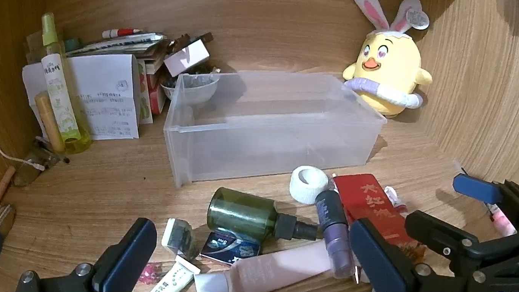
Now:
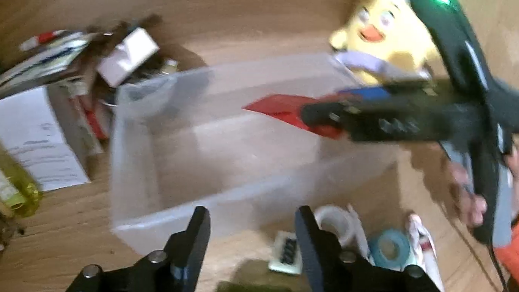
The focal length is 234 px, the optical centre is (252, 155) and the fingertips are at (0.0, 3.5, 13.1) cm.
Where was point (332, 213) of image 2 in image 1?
[315, 171]
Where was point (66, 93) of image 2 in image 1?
[140, 70]
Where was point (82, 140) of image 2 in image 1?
[141, 109]
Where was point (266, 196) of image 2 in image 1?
[275, 136]
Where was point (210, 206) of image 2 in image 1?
[233, 129]
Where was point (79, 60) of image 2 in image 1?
[154, 49]
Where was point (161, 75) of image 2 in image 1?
[209, 74]
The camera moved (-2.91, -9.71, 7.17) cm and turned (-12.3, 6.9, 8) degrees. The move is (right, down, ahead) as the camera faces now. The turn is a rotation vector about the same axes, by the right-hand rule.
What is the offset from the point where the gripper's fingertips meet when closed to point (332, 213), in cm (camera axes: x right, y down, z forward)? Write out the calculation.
In image 1: (315, 171)
Lens distortion: small
Corrected for the turn = (315, 171) rotated by (12.3, -6.9, -8) degrees = (284, 114)
Disparity in y = 114 − 213 = -99 px
Pixels from centre = 114 − 155 = -41 px
Depth = (focal length × move down − pixels from centre × move ahead) / disparity = (234 × (-9.71) − (-41) × 7.17) / (-99) = (-2272.14 − (-293.97)) / (-99) = -1978.17 / (-99) = 20.0 cm
Right of the camera ≈ 7.3 cm
Down from the camera ≈ 5.3 cm
From the fingertips = (right, down, depth) − fingertips = (7.3, 5.3, 20.0) − (0.0, 3.5, 13.1) = (7.3, 1.8, 6.9) cm
Between the fingers? no
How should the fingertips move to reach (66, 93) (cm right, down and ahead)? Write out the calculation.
In image 1: (140, 70)
Lens distortion: large, but it mostly cancels out here
Corrected for the turn = (140, 70) rotated by (12.3, -6.9, -8) degrees = (71, 21)
Disparity in y = 21 − 93 = -72 px
Pixels from centre = 21 − 155 = -134 px
Depth = (focal length × move down − pixels from centre × move ahead) / disparity = (234 × (-9.71) − (-134) × 7.17) / (-72) = (-2272.14 − (-960.78)) / (-72) = -1311.36 / (-72) = 18.2 cm
Right of the camera ≈ -19.7 cm
Down from the camera ≈ -6.4 cm
From the fingertips = (right, down, depth) − fingertips = (-19.7, -6.4, 18.2) − (0.0, 3.5, 13.1) = (-19.7, -9.9, 5.1) cm
Between the fingers? no
